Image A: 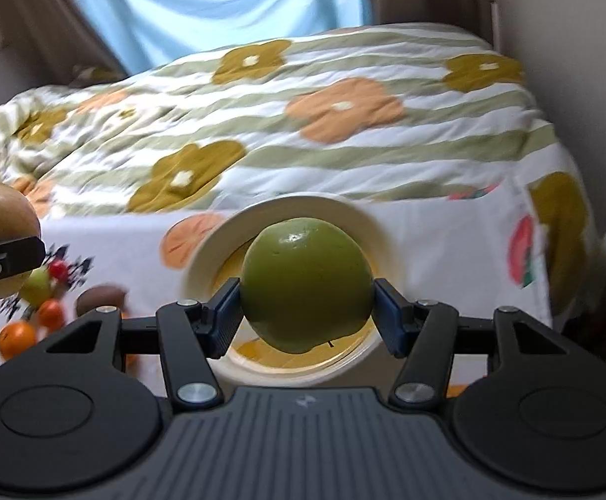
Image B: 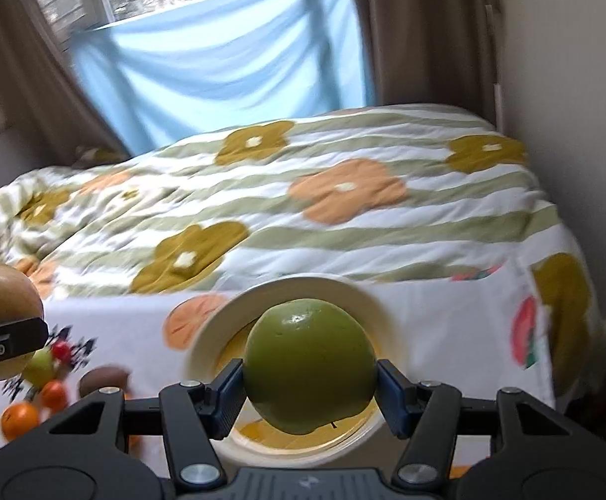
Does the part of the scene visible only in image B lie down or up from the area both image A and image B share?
up
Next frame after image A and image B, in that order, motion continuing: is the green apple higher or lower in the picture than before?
lower
